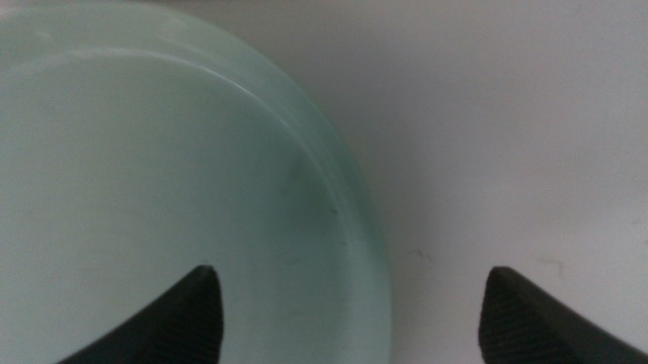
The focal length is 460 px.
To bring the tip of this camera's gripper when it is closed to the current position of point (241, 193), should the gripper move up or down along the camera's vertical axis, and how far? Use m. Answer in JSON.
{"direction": "up", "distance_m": 0.027}

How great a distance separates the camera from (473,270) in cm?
15.3

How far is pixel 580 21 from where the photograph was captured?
0.511 feet

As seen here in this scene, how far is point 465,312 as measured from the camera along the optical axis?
152 mm

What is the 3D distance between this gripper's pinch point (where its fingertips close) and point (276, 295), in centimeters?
4.6

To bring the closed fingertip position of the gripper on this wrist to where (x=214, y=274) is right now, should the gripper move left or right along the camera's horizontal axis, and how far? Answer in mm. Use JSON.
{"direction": "left", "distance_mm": 34}

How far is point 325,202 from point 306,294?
0.032 metres

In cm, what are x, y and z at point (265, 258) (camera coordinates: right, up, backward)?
(-2.0, -2.7, -15.8)

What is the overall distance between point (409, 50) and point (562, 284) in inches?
3.67

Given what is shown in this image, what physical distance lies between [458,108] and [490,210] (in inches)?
1.42

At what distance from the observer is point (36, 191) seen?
0.505 feet

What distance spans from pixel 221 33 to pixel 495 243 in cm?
11.6

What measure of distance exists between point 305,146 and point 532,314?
90 mm

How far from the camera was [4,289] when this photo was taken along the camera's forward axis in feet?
0.501

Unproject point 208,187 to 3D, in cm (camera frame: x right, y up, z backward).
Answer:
(-4.0, -0.2, -15.7)

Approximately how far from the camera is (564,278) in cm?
15.1

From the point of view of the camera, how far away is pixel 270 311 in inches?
6.21

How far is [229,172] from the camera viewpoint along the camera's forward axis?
15.7cm

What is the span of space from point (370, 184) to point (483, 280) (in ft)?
0.164

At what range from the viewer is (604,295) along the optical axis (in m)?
0.150

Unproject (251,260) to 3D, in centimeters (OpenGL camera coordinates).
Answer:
(-2.5, -2.7, -15.8)

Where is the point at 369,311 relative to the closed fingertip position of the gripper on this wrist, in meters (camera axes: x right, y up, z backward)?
(0.008, -0.012, -0.035)
